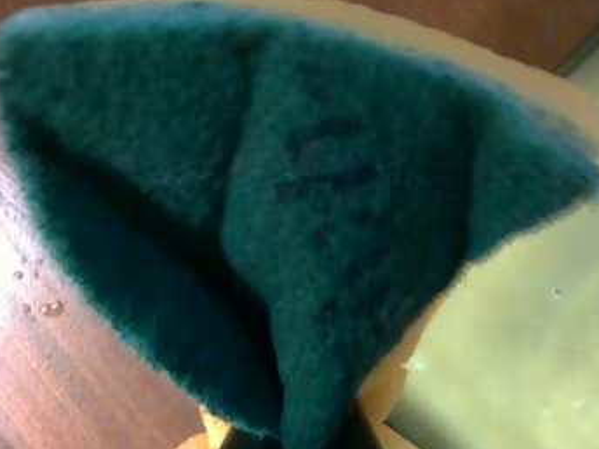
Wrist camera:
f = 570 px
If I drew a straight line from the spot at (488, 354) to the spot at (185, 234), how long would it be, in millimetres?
It's about 247 millimetres.
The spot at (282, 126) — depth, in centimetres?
7.3 centimetres from the camera.
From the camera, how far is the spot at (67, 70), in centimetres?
The camera is 7.2 centimetres from the spot at (67, 70).
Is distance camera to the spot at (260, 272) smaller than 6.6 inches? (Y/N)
Y.
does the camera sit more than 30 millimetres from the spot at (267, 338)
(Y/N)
Y.
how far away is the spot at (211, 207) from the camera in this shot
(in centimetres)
7.8 centimetres, roughly.
